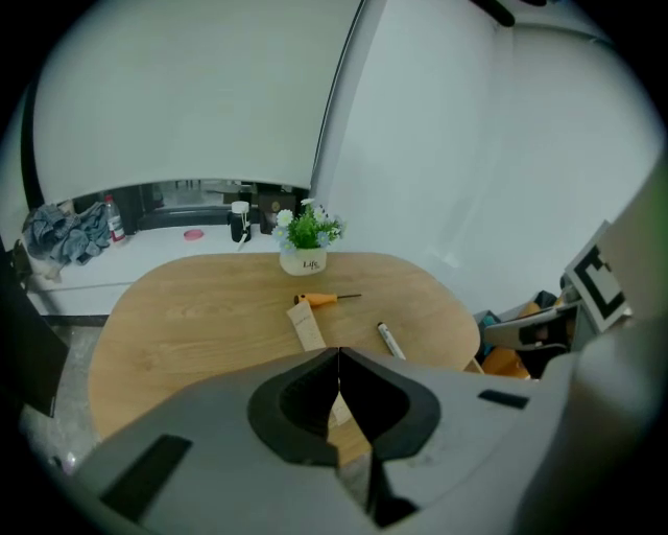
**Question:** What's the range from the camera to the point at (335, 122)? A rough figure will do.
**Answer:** Roughly 47 cm

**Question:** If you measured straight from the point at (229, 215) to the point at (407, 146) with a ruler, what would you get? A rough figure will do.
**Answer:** Roughly 80 cm

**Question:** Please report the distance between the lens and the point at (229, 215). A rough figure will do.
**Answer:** Roughly 54 cm

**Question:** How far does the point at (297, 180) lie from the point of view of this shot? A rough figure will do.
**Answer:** Roughly 59 cm

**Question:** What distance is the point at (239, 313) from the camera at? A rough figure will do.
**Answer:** Roughly 27 cm

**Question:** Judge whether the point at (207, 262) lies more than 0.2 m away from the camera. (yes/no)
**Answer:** Yes

